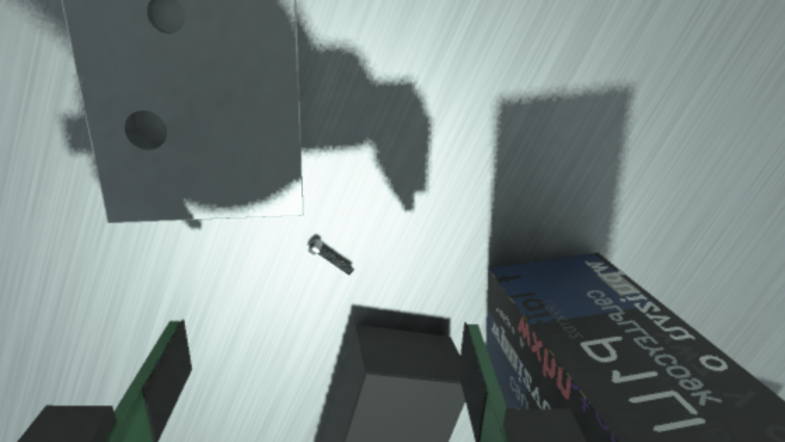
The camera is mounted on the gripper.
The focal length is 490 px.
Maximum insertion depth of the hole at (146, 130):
11 millimetres
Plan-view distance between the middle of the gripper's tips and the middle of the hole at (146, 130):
72 millimetres
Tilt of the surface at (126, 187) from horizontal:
0 deg
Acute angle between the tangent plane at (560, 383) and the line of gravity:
0 deg
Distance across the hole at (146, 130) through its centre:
12 millimetres
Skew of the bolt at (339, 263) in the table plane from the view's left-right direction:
42 deg
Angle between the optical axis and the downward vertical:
26 deg
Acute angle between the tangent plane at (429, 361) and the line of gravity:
0 deg
